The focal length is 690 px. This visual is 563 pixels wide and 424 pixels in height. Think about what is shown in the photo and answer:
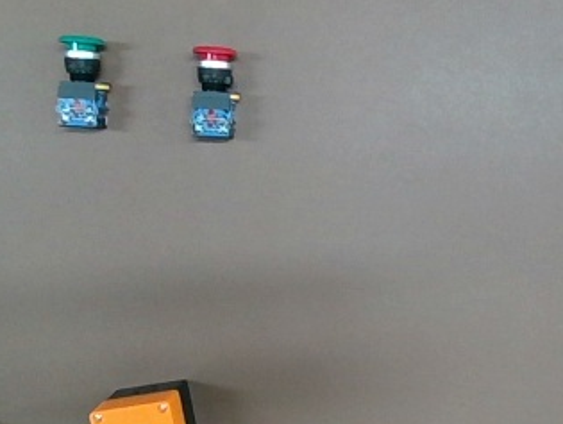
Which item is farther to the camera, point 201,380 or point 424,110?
point 201,380

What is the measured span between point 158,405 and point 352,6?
0.391 m

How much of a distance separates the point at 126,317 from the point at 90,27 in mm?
267

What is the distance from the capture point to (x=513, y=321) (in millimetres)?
623

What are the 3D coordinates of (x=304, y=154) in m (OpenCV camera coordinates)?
(0.023, -0.051, 0.640)

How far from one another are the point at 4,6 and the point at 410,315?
463 millimetres

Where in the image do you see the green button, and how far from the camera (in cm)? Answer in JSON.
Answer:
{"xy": [81, 86], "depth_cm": 63.4}

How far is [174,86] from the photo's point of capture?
2.140 ft

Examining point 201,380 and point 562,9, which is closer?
point 562,9

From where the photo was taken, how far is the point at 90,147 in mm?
667

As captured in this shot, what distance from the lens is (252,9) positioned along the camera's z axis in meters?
0.637

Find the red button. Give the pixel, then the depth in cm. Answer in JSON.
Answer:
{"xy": [217, 93], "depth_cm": 62.0}

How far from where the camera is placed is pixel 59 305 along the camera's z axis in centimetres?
68.1

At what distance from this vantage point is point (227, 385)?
0.665 m

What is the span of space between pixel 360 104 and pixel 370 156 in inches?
1.87

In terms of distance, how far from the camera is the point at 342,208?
638 millimetres

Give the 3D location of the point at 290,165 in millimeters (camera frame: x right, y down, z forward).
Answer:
(10, -42, 643)

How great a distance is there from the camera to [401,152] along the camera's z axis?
0.628 m
